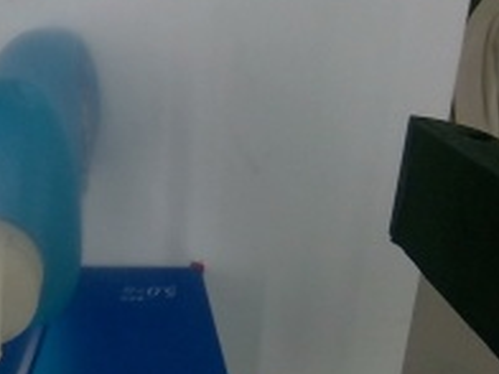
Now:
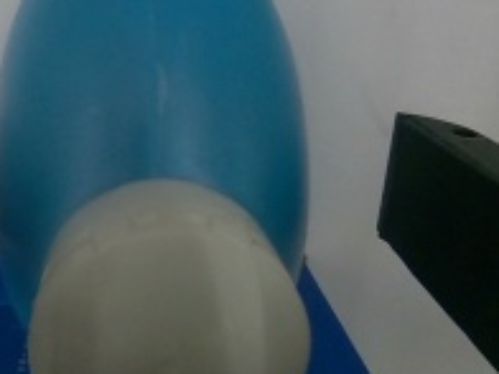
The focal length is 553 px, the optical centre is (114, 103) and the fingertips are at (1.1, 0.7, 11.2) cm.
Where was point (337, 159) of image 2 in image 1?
[221, 189]
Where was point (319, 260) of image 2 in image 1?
[214, 271]
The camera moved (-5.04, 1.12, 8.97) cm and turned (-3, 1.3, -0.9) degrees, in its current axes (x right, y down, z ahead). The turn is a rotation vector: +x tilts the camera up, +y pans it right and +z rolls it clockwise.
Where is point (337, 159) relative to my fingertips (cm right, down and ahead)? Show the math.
In image 1: (221, 189)
Lens distortion: small
Corrected for the turn = (221, 189) rotated by (3, -1.3, 0.9) degrees = (206, 161)
Shift in x = 206 - 337 = -131 px
Pixels from centre = 206 - 114 = 92 px
Depth = (focal length * move right - pixels from centre * move ahead) / shift = (553 * (-5.04) - 92 * 8.97) / (-131) = (-2787.12 - 825.24) / (-131) = -3612.36 / (-131) = 27.6 cm
Right of the camera = (x - centre x) * depth / focal length = (337 - 114) * 27.6 / 553 = 11.1 cm
Down from the camera = (y - centre y) * depth / focal length = (159 - 103) * 27.6 / 553 = 2.8 cm
From the fingertips = (right, down, depth) - fingertips = (11.1, 2.8, 27.6) - (1.1, 0.7, 11.2) = (10.0, 2.1, 16.4) cm
If I closed now, would that point be between the fingertips? no
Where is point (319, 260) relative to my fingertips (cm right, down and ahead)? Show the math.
In image 1: (214, 271)
Lens distortion: small
Corrected for the turn = (214, 271) rotated by (3, -1.3, 0.9) degrees = (197, 241)
Shift in x = 197 - 319 = -122 px
Pixels from centre = 197 - 114 = 83 px
Depth = (focal length * move right - pixels from centre * move ahead) / shift = (553 * (-5.04) - 83 * 8.97) / (-122) = (-2787.12 - 744.51) / (-122) = -3531.63 / (-122) = 28.9 cm
Right of the camera = (x - centre x) * depth / focal length = (319 - 114) * 28.9 / 553 = 10.7 cm
Down from the camera = (y - centre y) * depth / focal length = (260 - 103) * 28.9 / 553 = 8.2 cm
From the fingertips = (right, down, depth) - fingertips = (10.7, 8.2, 28.9) - (1.1, 0.7, 11.2) = (9.6, 7.5, 17.7) cm
If I closed now, would that point be between the fingertips? no
